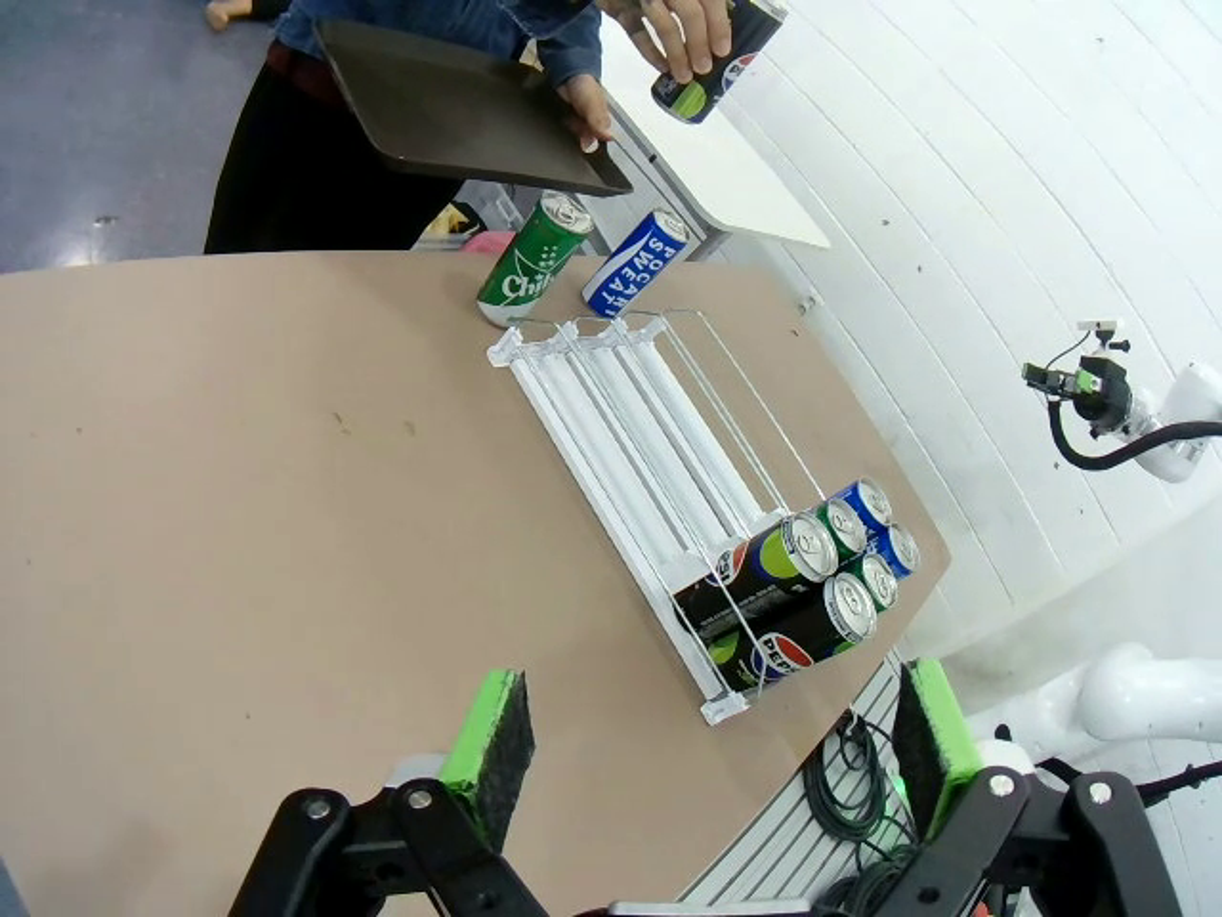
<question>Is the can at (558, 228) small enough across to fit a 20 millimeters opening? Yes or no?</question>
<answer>No.</answer>
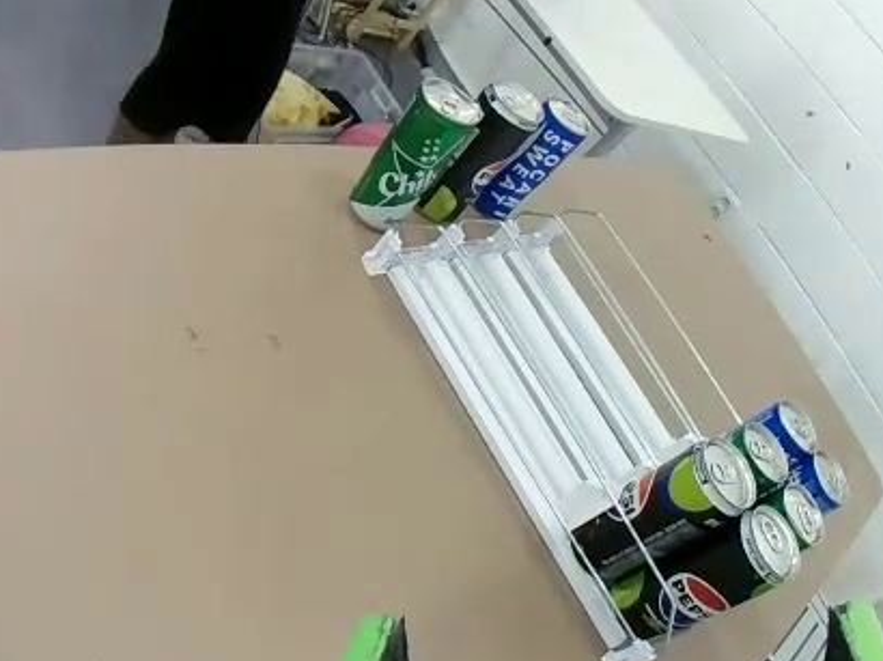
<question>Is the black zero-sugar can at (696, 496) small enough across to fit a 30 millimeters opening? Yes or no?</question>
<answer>No.</answer>
